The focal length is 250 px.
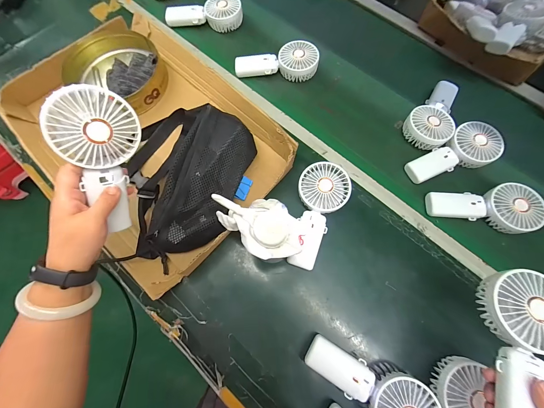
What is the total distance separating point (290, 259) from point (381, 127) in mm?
347

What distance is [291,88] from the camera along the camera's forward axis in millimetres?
546

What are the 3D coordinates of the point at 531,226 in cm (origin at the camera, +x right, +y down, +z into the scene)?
(43.0, 3.8, 40.5)

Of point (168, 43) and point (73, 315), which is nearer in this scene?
point (73, 315)

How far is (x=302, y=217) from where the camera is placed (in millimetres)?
417

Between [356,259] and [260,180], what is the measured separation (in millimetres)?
219

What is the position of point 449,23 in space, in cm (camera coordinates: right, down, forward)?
(39.8, -40.6, 53.9)

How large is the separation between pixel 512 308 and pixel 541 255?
0.312 meters

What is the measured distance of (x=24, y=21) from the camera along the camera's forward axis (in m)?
0.611

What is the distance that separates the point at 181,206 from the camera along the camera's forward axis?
1.282 feet

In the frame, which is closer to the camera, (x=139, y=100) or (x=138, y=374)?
(x=139, y=100)

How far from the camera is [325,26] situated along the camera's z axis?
27.27 inches

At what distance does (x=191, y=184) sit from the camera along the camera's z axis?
0.401m

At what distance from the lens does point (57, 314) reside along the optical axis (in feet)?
0.910

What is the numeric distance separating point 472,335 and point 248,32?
776 millimetres

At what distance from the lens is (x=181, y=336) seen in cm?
39.0

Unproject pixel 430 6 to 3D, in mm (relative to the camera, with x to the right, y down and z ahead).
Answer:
(369, -460, 559)

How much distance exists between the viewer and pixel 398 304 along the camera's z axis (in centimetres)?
40.5

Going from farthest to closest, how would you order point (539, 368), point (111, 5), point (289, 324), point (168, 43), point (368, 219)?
point (111, 5) → point (168, 43) → point (368, 219) → point (289, 324) → point (539, 368)

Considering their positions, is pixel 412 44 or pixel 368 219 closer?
pixel 368 219

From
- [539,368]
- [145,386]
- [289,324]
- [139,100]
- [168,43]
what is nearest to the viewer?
[539,368]

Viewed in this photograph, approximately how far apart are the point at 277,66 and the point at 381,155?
0.297 metres

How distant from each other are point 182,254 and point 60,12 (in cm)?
74.7
